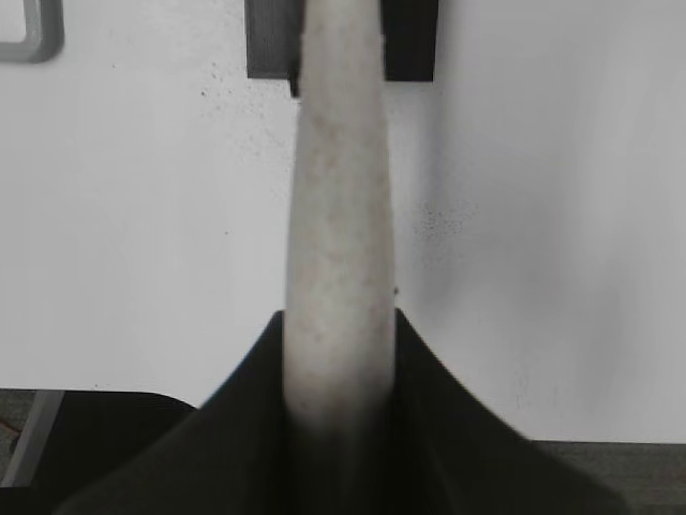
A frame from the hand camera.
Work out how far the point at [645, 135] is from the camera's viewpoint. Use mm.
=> 235 mm.
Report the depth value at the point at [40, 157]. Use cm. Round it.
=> 24 cm.
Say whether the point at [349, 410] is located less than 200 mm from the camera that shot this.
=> Yes.
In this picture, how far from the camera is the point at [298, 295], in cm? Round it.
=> 8 cm.
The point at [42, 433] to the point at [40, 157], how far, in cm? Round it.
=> 49 cm.
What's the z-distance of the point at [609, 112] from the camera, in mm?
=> 232 mm.
